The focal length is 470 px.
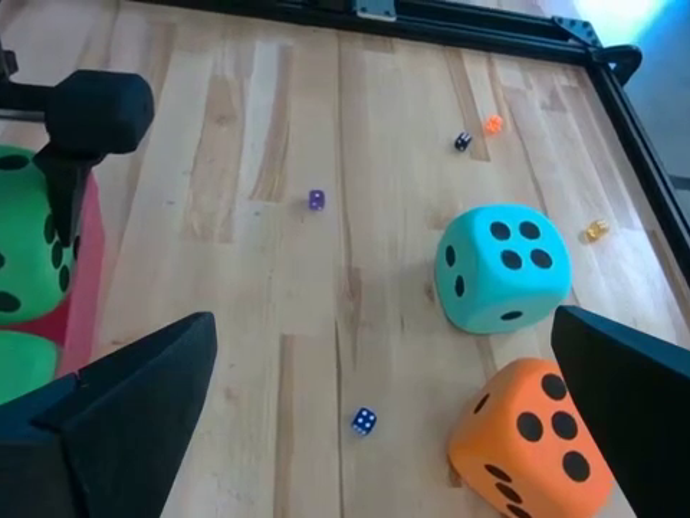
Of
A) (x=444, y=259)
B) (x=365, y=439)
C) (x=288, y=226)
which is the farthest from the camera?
(x=288, y=226)

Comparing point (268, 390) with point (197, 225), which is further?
point (197, 225)

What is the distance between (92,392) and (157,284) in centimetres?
31.9

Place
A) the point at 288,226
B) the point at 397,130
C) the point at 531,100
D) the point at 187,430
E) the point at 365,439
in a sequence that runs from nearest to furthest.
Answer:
the point at 187,430 < the point at 365,439 < the point at 288,226 < the point at 397,130 < the point at 531,100

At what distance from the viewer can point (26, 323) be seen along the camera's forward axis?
10.70 inches

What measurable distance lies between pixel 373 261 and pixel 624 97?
0.436 metres

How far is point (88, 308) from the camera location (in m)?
0.327

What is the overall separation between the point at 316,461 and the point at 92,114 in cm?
25.0

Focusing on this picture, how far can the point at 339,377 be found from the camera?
35.5cm

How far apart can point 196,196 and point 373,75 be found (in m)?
0.265

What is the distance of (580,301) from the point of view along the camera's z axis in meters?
0.429

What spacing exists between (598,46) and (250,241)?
1.818ft

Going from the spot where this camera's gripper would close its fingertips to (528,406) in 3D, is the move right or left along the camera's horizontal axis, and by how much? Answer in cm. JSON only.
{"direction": "right", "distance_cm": 9.9}

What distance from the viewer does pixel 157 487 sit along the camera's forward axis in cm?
8.2

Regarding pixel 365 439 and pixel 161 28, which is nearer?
pixel 365 439

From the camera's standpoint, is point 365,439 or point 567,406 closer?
point 567,406

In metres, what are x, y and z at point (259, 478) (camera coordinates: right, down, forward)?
(-0.056, 0.145, 0.310)

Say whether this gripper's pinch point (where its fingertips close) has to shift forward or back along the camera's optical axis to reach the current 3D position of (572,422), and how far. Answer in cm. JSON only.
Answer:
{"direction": "forward", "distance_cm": 17.2}

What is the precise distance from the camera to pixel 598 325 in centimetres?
9.3

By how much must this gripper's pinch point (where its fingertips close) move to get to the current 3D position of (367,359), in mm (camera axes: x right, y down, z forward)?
(5, 60, 257)

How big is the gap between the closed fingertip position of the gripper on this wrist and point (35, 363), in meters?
0.234

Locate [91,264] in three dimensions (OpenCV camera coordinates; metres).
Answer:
(-0.179, 0.004, 0.331)

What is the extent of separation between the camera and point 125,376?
0.074m

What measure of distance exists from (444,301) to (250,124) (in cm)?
26.1

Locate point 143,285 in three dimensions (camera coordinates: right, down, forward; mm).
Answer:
(-157, 21, 366)

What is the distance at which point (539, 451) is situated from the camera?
0.880 feet

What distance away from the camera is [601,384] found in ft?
0.297
